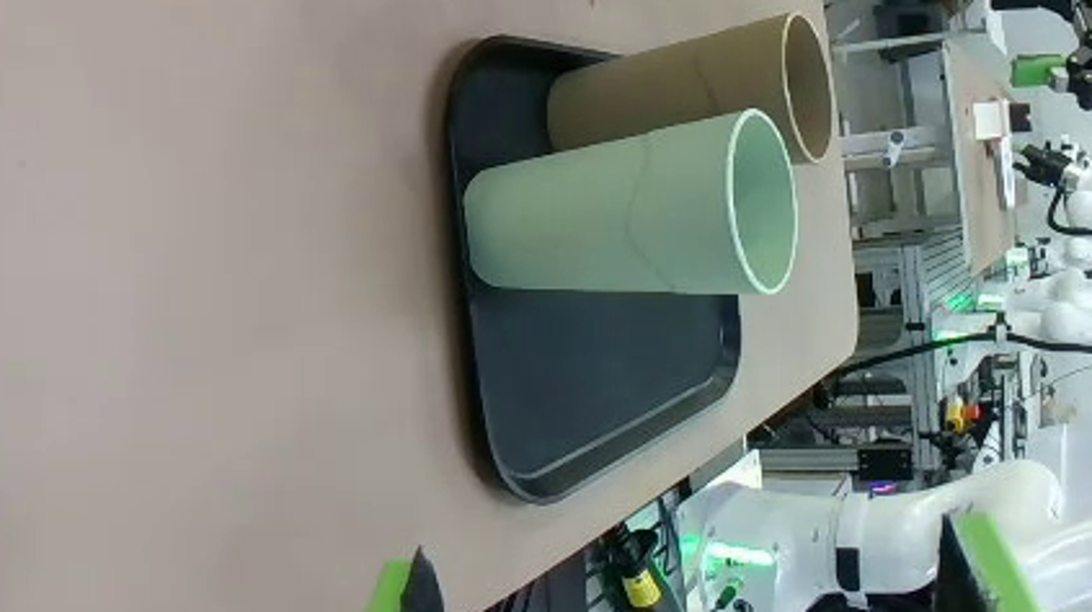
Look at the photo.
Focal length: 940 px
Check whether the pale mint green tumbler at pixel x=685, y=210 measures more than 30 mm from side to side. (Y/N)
Y.
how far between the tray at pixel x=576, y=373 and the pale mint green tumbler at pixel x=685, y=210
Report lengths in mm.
approx 197 mm
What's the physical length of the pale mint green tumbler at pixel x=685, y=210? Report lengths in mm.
Somewhere around 170 mm.
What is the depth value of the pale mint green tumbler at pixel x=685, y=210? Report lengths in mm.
It's about 408 mm away.
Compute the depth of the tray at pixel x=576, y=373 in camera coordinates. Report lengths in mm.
565 mm from the camera.
